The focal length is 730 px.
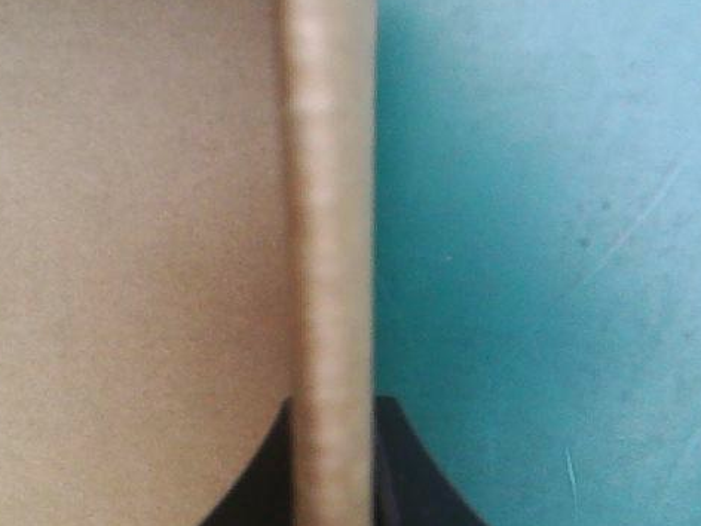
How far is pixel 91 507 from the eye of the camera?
17.4 cm

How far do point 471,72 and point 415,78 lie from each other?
1.3 cm

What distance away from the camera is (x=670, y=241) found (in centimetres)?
17.4

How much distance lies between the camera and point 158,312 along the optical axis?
167mm

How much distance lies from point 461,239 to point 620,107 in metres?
0.047

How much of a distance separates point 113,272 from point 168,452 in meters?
0.044

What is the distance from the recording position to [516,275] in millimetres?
182

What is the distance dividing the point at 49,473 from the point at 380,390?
83mm

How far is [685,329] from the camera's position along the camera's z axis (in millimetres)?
177

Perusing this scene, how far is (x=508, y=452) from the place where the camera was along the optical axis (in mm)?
190

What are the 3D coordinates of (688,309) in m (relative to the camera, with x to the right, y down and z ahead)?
(0.079, 0.011, 0.176)

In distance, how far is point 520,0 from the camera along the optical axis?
0.558 feet

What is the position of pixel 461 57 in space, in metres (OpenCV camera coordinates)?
(0.026, -0.049, 0.175)

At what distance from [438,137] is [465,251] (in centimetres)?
2.9

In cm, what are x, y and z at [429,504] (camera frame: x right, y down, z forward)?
(0.9, 2.8, 8.7)

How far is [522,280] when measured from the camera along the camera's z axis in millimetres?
182

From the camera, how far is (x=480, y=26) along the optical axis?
0.567ft
